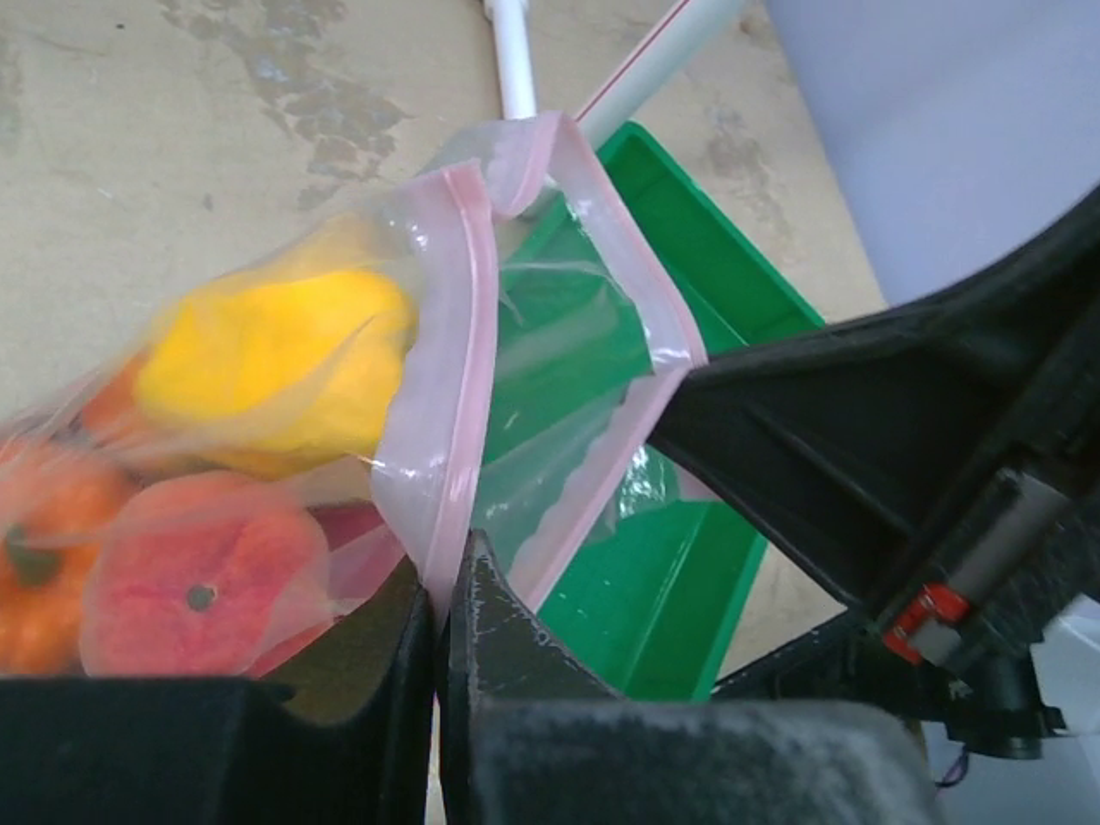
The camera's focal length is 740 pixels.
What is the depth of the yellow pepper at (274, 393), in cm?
21.7
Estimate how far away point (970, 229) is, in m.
0.713
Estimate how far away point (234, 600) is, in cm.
20.4
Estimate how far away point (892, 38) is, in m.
0.740
